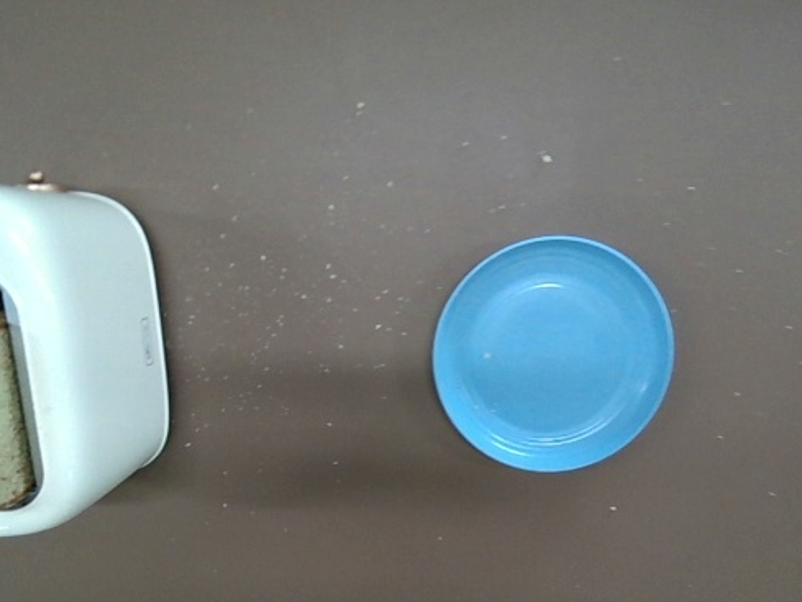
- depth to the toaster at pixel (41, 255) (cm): 37
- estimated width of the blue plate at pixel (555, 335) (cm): 20
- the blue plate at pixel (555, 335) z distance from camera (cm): 54
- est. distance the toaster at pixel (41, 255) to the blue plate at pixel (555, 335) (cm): 38
